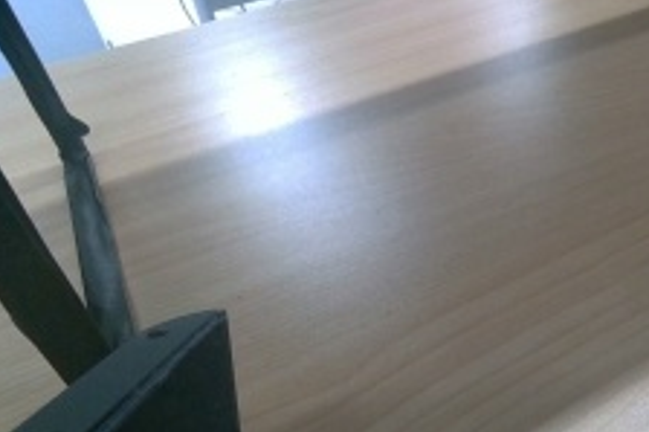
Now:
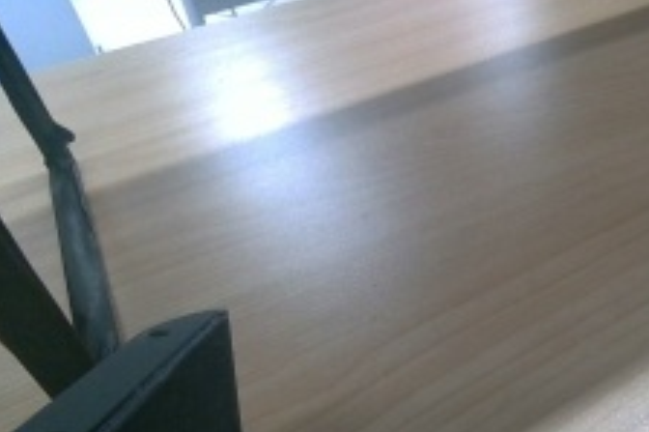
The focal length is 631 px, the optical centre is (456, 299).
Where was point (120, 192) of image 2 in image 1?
[134, 185]
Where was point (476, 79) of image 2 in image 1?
[488, 76]
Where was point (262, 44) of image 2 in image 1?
[272, 40]
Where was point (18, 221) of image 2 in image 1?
[38, 212]
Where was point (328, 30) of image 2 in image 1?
[341, 25]
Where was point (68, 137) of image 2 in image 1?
[83, 130]
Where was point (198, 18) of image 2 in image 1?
[208, 14]
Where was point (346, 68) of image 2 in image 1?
[358, 63]
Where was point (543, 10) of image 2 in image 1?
[555, 7]
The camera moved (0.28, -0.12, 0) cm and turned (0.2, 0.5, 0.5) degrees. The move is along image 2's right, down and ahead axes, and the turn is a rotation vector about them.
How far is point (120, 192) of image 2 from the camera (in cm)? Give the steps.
In image 1: (134, 185)
Lens distortion: small
With the camera's turn undone = (134, 185) rotated by (-0.2, -0.5, -0.5) degrees = (126, 190)
Disparity in x = 126 - 120 = 6 px, too small to triangulate
Depth ≈ 28.4 cm
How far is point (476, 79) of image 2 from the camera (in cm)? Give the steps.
In image 1: (488, 76)
Lens distortion: small
With the camera's turn undone = (488, 76) rotated by (-0.2, -0.5, -0.5) degrees = (481, 78)
Disparity in x = 481 - 476 = 5 px, too small to triangulate
Depth ≈ 33.7 cm
